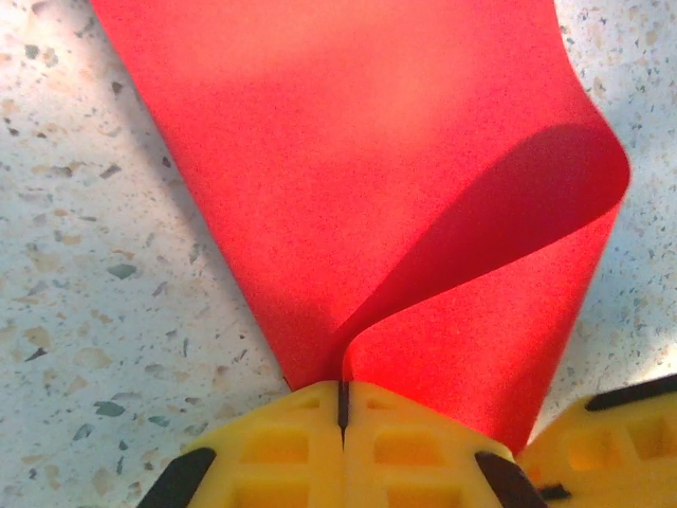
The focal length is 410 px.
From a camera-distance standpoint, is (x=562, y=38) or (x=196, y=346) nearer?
(x=196, y=346)

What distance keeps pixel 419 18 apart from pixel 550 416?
116 millimetres

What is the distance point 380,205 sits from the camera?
0.091m

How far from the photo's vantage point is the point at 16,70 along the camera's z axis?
64mm

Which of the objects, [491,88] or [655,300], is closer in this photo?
[491,88]

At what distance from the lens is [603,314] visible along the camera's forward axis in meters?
0.126

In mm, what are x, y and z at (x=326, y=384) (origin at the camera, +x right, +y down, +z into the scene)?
(-3, 27, 86)

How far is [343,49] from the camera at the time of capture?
0.083m

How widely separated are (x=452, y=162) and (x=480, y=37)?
0.096ft

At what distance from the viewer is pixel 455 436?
0.219 feet

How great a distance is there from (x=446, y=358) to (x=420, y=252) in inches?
1.06

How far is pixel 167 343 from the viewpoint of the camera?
0.079m

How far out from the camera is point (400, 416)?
0.073m

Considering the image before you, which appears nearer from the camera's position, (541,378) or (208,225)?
(208,225)

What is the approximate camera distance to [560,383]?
0.405 feet

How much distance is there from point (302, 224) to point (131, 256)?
3.2 centimetres

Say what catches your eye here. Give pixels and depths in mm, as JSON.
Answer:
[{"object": "sheet", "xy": [349, 180], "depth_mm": 87}]

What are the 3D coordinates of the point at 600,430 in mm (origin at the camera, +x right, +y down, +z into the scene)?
(59, 40, 92)
